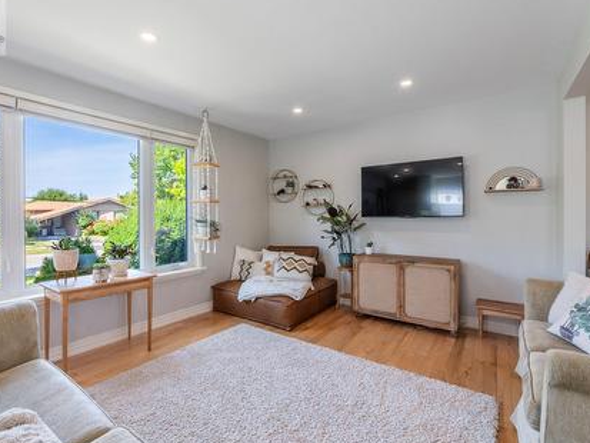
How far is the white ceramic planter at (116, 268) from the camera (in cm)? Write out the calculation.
Edges: (107, 262), (129, 262)
Real size ≈ 18.9 cm
Size in the image = 129 - 107 = 22 px
Focal length ≈ 300 px
Distance from the camera = focal length * real size / size in the image = 300 * 18.9 / 22 = 257.7 cm
